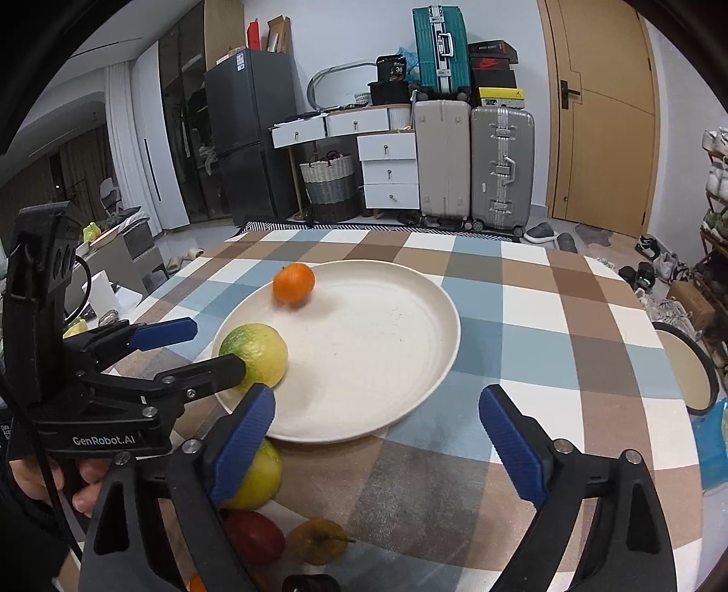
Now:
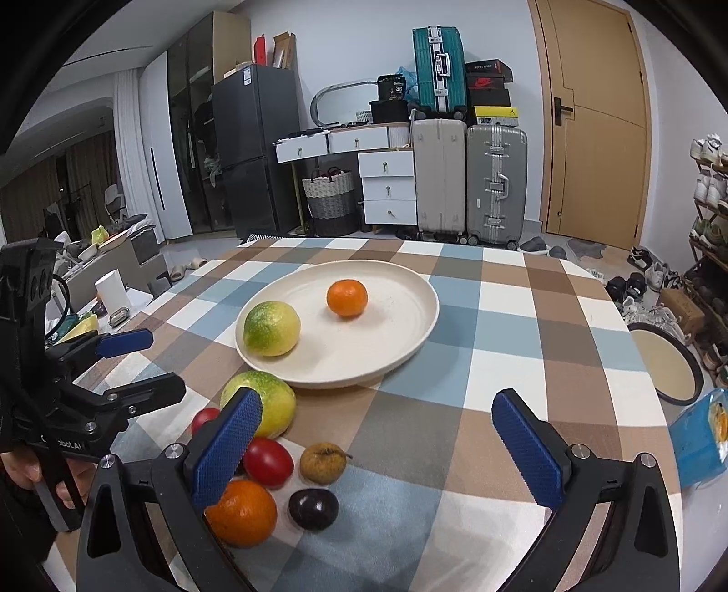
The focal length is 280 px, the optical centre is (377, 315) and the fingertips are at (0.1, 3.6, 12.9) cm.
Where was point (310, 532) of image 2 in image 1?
out of view
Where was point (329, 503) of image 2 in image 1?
[329, 589]
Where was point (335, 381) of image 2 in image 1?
[330, 441]
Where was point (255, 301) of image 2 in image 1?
[235, 319]
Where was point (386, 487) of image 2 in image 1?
[396, 566]
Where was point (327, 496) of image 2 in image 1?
[327, 582]
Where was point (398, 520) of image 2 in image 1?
out of view
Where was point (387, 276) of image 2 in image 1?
[393, 280]
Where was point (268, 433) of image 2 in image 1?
[251, 505]
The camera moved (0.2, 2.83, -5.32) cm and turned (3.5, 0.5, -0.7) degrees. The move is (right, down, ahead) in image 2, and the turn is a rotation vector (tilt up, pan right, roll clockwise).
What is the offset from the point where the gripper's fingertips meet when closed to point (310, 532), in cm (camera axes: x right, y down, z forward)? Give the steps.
Same point in image 1: out of view, so can't triangulate
Estimated depth ≈ 11.9 cm
Right of the camera ≈ -3.8 cm
Down from the camera ≈ 12.2 cm
From the fingertips = (right, down, depth) − fingertips = (-3.8, 12.2, 11.9) − (0.1, 3.6, 12.9) = (-3.9, 8.6, -1.0) cm
Would the fingertips close on that exact spot? no
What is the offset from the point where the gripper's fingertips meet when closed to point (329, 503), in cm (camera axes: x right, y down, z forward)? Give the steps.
Same point in image 1: (329, 589)
Lens distortion: too large to triangulate
Estimated depth ≈ 11.9 cm
Right of the camera ≈ -2.5 cm
Down from the camera ≈ 9.7 cm
From the fingertips = (right, down, depth) − fingertips = (-2.5, 9.7, 11.9) − (0.1, 3.6, 12.9) = (-2.6, 6.1, -1.0) cm
Would the fingertips close on that exact spot? no
